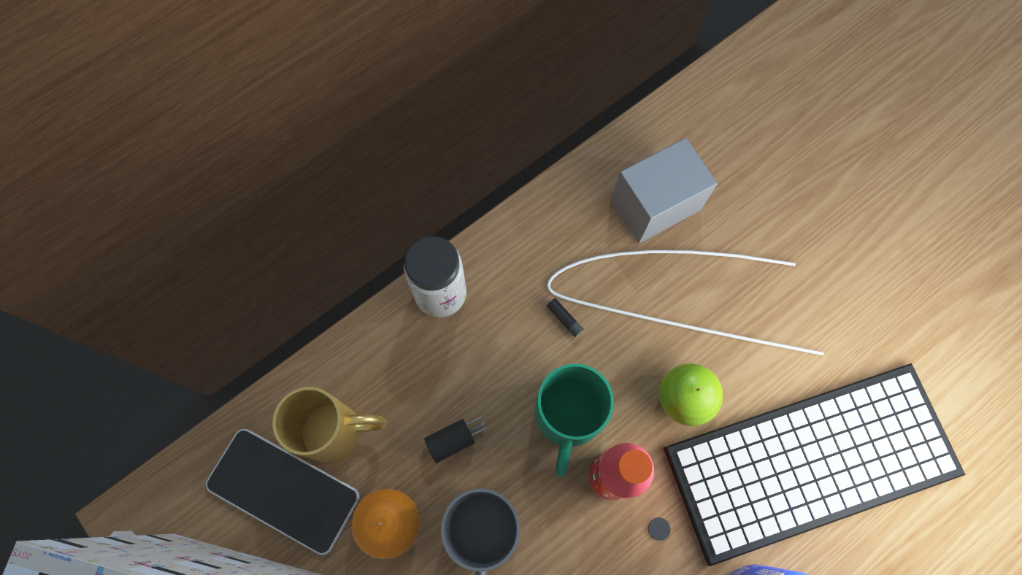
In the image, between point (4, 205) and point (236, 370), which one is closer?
point (4, 205)

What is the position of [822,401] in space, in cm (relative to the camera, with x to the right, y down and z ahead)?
(34.7, 12.7, 85.6)

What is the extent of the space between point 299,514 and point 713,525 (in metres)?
0.44

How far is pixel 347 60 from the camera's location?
112.1 centimetres

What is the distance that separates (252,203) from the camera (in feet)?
4.13

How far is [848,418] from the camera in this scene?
2.783 feet

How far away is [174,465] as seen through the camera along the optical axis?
844 mm

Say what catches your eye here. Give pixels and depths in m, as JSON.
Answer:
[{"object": "mug", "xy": [572, 408], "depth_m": 0.861}]

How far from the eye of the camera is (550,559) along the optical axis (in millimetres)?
819

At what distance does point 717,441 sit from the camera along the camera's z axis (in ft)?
2.76

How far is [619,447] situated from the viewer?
0.73m

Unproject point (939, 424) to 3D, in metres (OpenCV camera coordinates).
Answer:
(0.475, 0.152, 0.850)

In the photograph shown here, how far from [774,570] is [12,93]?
900 millimetres

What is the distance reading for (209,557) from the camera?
2.385 ft

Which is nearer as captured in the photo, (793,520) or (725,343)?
(793,520)

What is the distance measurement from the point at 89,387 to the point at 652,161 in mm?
1533

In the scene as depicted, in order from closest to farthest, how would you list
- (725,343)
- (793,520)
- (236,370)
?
(793,520)
(725,343)
(236,370)

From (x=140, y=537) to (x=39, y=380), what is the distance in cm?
131.7
